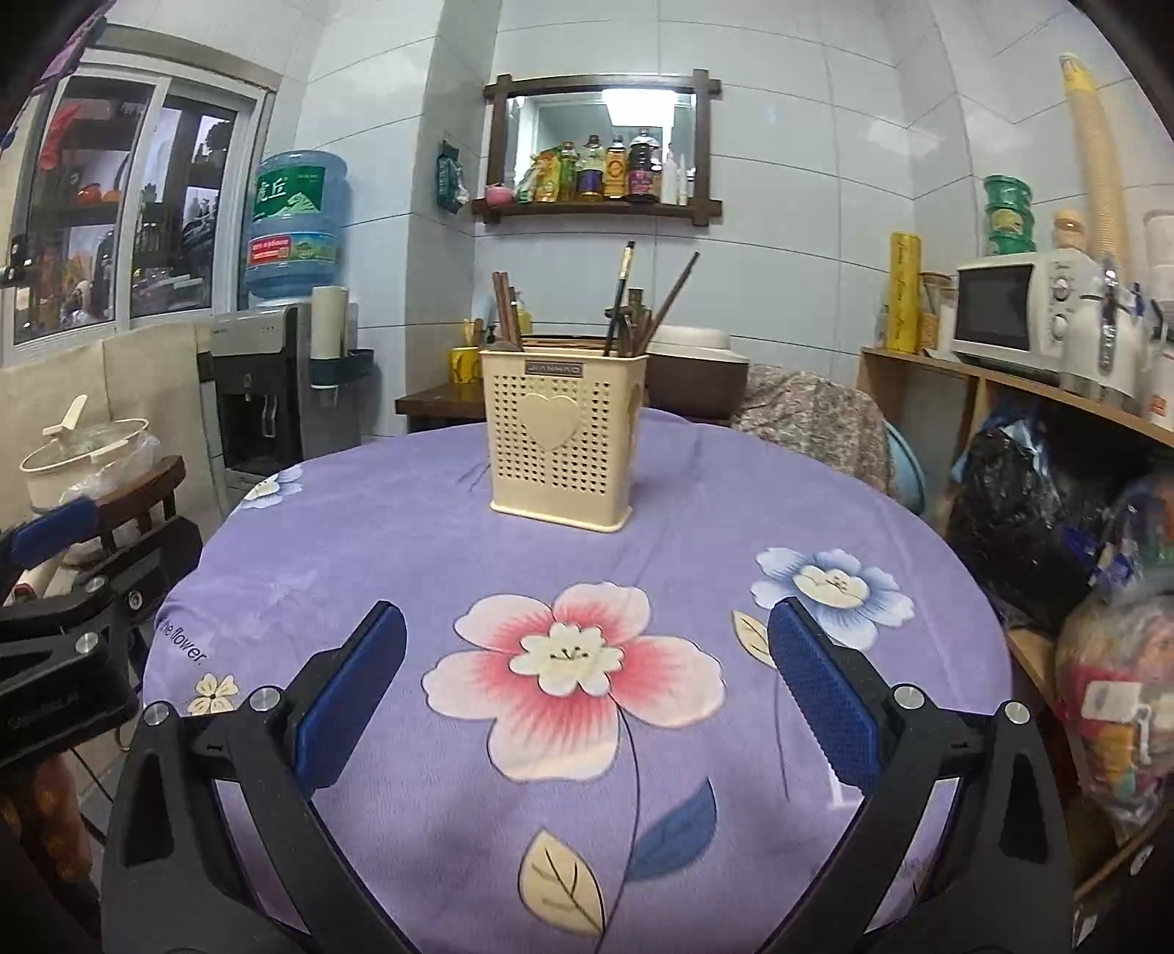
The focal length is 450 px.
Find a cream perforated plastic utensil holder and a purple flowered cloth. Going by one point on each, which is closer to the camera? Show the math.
Cream perforated plastic utensil holder: at (560, 409), depth ≈ 38.1 cm
Purple flowered cloth: at (588, 759), depth ≈ 17.9 cm
Compare the depths: 17.9 < 38.1
Answer: purple flowered cloth
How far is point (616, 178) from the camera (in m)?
1.124
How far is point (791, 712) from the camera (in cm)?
20.1
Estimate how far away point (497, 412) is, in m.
0.403
